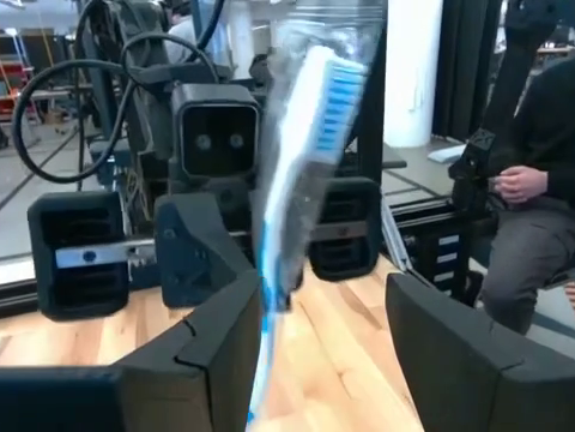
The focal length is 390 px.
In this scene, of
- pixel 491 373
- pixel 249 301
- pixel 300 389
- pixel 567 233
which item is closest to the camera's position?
pixel 491 373

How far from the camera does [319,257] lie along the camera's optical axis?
252 millimetres

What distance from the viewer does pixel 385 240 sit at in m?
0.679

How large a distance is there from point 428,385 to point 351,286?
55.2 centimetres

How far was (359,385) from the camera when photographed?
16.99 inches

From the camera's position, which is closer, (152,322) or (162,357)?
(162,357)

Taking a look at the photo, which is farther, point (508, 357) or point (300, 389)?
point (300, 389)

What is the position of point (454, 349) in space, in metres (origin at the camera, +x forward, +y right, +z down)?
(0.070, 0.030, 0.024)

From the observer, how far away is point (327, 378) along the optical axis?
0.443m

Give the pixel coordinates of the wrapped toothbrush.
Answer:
[304,156]

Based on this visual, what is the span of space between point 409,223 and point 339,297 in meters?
0.241

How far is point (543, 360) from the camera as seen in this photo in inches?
2.35

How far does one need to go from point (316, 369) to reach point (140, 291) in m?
0.316

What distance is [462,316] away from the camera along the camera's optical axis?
0.252ft

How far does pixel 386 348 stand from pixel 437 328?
0.441 m

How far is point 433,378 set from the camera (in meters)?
0.078

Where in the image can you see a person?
(574, 180)

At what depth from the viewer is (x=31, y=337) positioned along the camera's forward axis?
1.718 ft

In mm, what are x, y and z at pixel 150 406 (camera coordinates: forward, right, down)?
(40, -14, 20)
